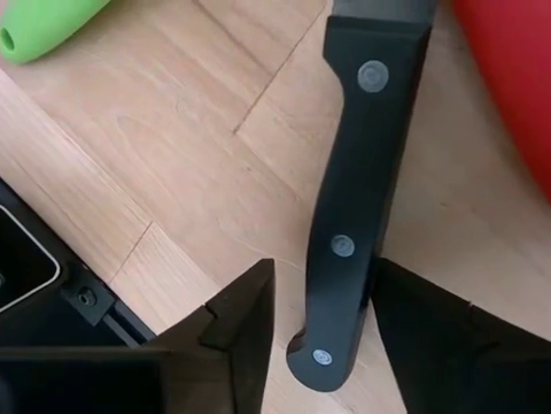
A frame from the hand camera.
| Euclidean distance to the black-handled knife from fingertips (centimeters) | 6.5 |
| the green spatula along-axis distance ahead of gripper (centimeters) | 2.9 |
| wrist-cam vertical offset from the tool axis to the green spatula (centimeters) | up by 7.0 |
